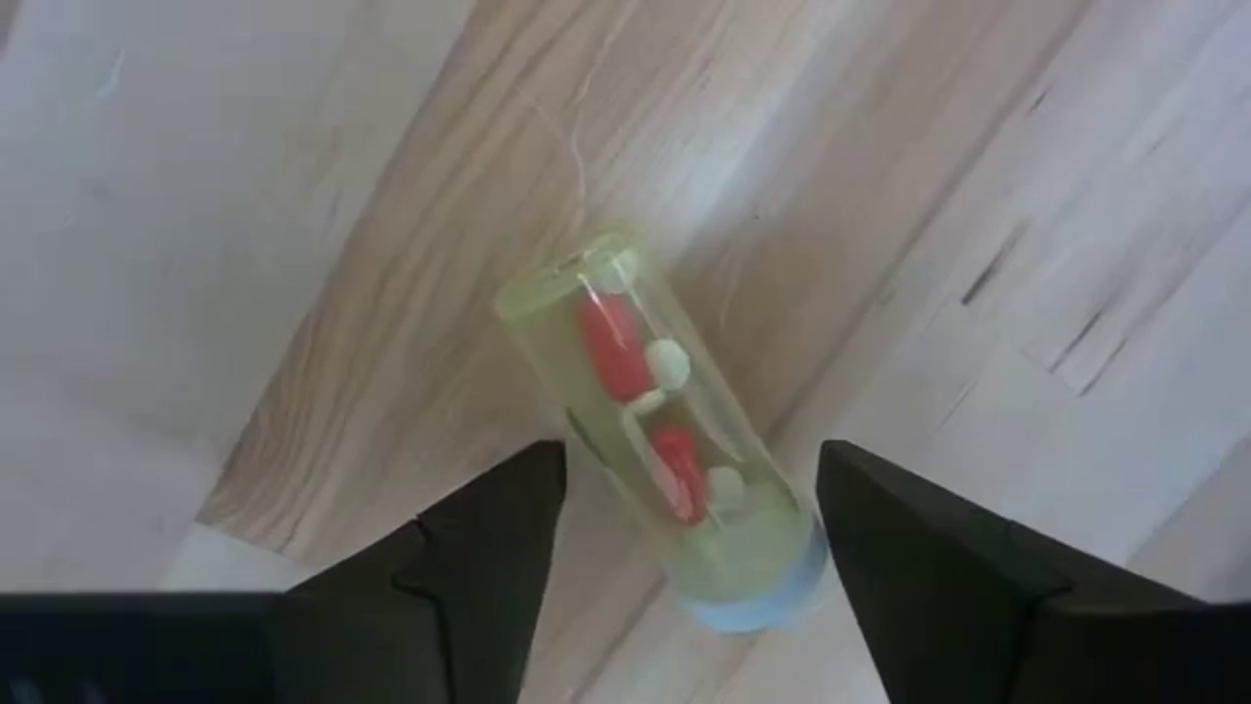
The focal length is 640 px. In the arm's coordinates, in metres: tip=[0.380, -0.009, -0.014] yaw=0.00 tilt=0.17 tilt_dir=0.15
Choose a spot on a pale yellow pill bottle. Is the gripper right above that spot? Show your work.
Pale yellow pill bottle: pixel (655, 450)
Where the gripper would land: (688, 463)
Gap right in the picture: about -0.008 m
Gap up in the picture: about 0.009 m
Picture right, in the arm's axes = (cos(yaw), sin(yaw)) = (cos(0.00), sin(0.00)) = (1.000, 0.000)
Picture up, in the arm's axes = (-sin(yaw), cos(yaw)) = (0.000, 1.000)
Move = gap right * picture right + gap up * picture up = -0.008 * (1.000, 0.000) + 0.009 * (0.000, 1.000) = (-0.008, 0.009) m
New position = tip + move = (0.380, -0.009) + (-0.008, 0.009) = (0.372, 0.000) m
Length of the move = sqrt((-0.008)^2 + 0.009^2) = 0.012 m
Lined up (within 0.02 m)? 0.012 < 0.02, so yes
